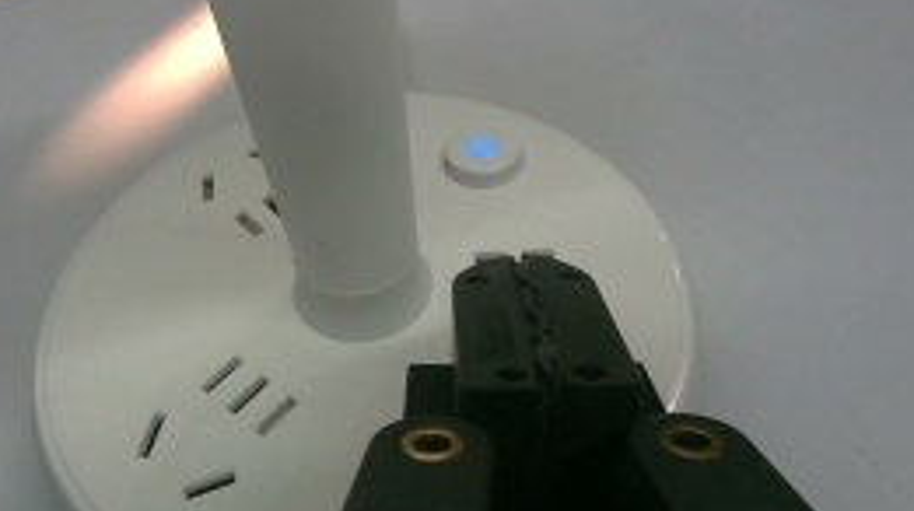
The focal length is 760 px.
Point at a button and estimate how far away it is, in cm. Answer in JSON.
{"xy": [485, 155], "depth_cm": 15.3}
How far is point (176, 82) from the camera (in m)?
0.23
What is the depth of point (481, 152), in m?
0.15
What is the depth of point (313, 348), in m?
0.13
